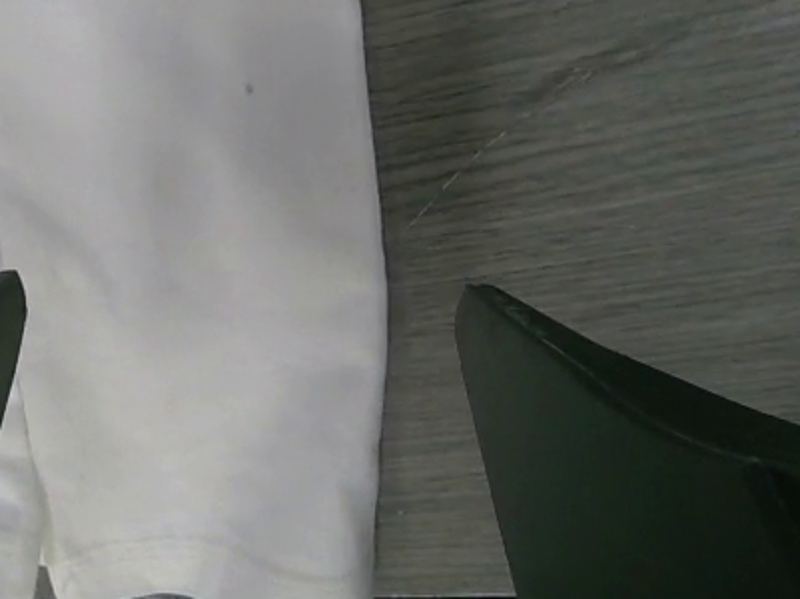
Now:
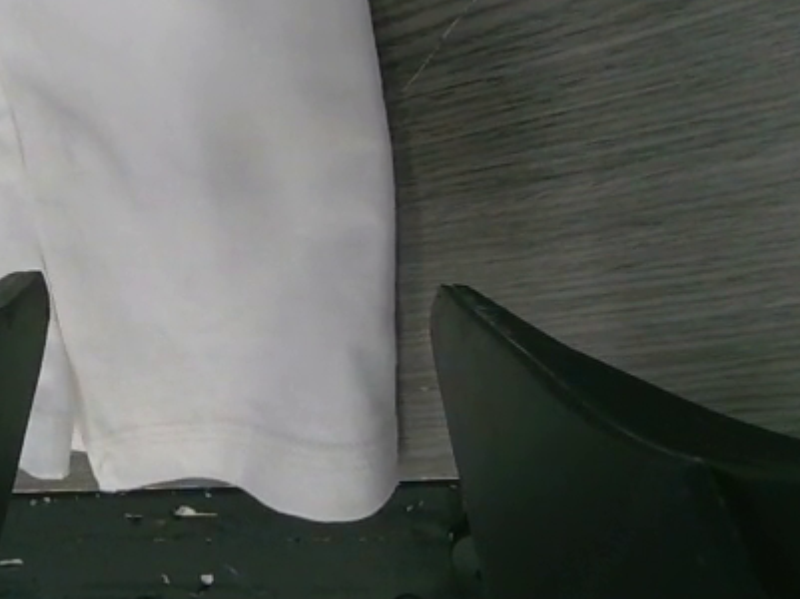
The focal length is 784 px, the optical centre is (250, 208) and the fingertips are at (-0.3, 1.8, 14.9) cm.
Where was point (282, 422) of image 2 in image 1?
[263, 549]
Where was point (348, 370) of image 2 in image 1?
[334, 503]
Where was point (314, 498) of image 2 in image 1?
out of view
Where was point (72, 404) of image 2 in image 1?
[40, 524]
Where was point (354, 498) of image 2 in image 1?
out of view
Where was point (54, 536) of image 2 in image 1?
out of view
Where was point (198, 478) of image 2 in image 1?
[166, 594]
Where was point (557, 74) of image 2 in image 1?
[547, 232]
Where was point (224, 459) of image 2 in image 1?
[197, 576]
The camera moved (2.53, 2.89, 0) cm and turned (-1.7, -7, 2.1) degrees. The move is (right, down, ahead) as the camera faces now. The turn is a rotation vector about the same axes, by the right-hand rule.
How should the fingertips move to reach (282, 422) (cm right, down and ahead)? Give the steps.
Match in image 1: (263, 549)
Lens distortion: small
With the camera's turn undone = (263, 549) rotated by (1.7, 7, -2.1) degrees = (371, 523)
Disparity in y = 523 − 422 = 101 px
Pixels from centre = 523 − 208 = 315 px
Depth = (focal length × move down − pixels from centre × move ahead) / disparity = (784 × 2.89 − 315 × 0) / 101 = (2265.76 − 0) / 101 = 2265.76 / 101 = 22.4 cm
Right of the camera = (x − centre x) × depth / focal length = (282 − 250) × 22.4 / 784 = 0.9 cm
Down from the camera = (y − centre y) × depth / focal length = (422 − 208) × 22.4 / 784 = 6.1 cm
Offset = (right, down, depth) − fingertips = (0.9, 6.1, 22.4) − (-0.3, 1.8, 14.9) = (1.2, 4.3, 7.5) cm
If I closed now, would that point be between the fingertips? no
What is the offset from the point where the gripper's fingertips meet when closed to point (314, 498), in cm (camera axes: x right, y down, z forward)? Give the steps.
Match in image 1: out of view, so can't triangulate
Depth ≈ 22.0 cm
Right of the camera = (x − centre x) × depth / focal length = (314 − 250) × 22.0 / 784 = 1.8 cm
Down from the camera = (y − centre y) × depth / focal length = (498 − 208) × 22.0 / 784 = 8.1 cm
Offset = (right, down, depth) − fingertips = (1.8, 8.1, 22.0) − (-0.3, 1.8, 14.9) = (2.1, 6.3, 7.1) cm
If I closed now, would that point be between the fingertips? no
